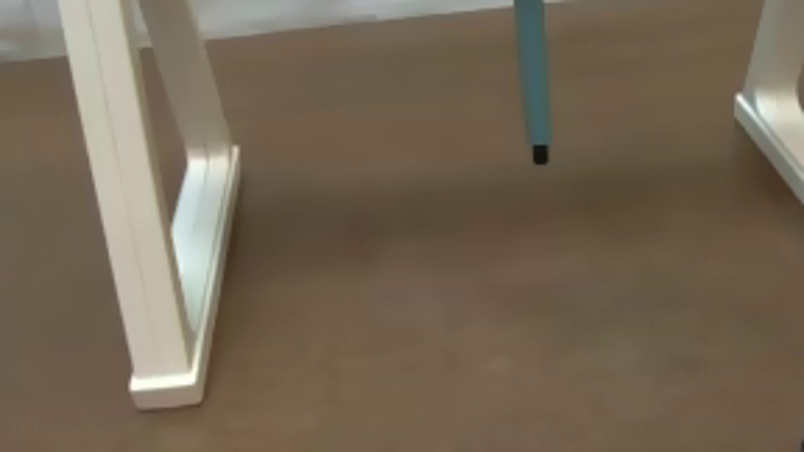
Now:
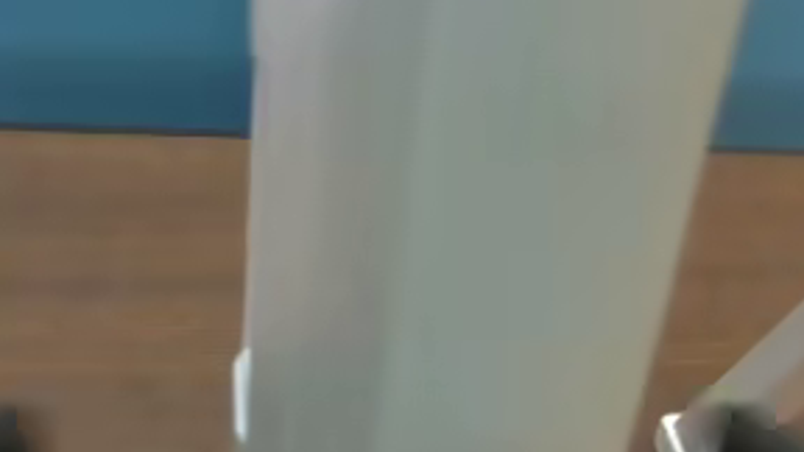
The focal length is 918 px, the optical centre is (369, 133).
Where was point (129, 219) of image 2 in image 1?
[390, 58]
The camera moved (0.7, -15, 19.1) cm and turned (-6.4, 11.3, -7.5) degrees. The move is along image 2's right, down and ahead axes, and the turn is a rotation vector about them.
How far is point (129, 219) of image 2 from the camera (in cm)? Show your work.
Match in image 1: (390, 58)
Lens distortion: small
Corrected for the turn = (390, 58) rotated by (6.4, -11.3, 7.5) degrees = (223, -57)
Parallax in y = -57 - 219 = -276 px
Pixels from centre = -57 - 133 = -190 px
Depth = (focal length · move down - pixels from centre · move ahead) / parallax = (918 · (-15) - (-190) · 19.1) / (-276) = (-13770 - (-3629)) / (-276) = -10141 / (-276) = 36.7 cm
